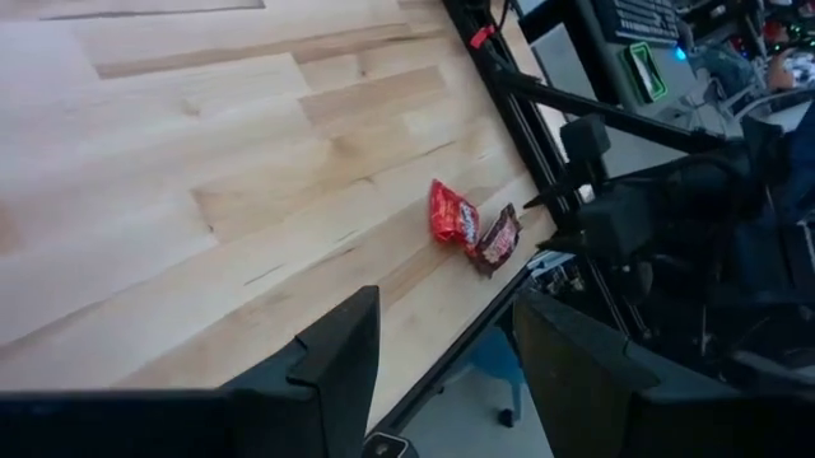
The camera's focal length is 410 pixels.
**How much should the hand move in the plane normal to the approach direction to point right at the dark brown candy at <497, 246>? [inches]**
The in-plane displacement from the gripper axis to the dark brown candy at <497, 246> amounts to 3.4 inches to the right and 4.6 inches down.

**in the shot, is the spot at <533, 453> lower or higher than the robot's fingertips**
The spot at <533, 453> is lower in the shot.

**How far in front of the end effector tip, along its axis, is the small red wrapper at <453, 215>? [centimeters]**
About 32.6 centimeters, forward only.

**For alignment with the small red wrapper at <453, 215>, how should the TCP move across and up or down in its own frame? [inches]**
To line the gripper up with the small red wrapper at <453, 215> in its own frame, it should move 1.4 inches to the right and 3.1 inches down.

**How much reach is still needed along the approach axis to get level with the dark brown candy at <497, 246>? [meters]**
I'd say 0.336 meters.

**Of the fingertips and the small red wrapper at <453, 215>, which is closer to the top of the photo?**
The small red wrapper at <453, 215> is closer to the top edge than the fingertips.

